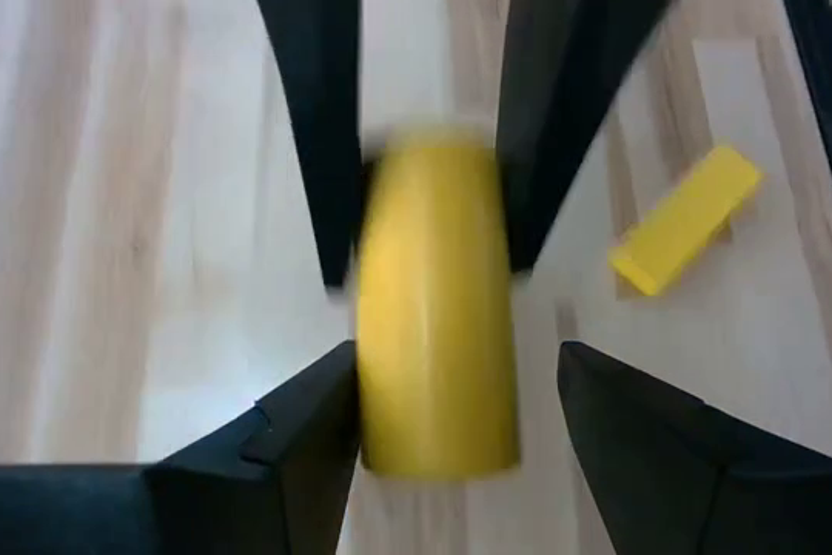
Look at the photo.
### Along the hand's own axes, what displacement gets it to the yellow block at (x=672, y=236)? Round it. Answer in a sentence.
Relative to the jaws and in their own frame, the yellow block at (x=672, y=236) is 10 cm to the right, 0 cm up and 11 cm forward.

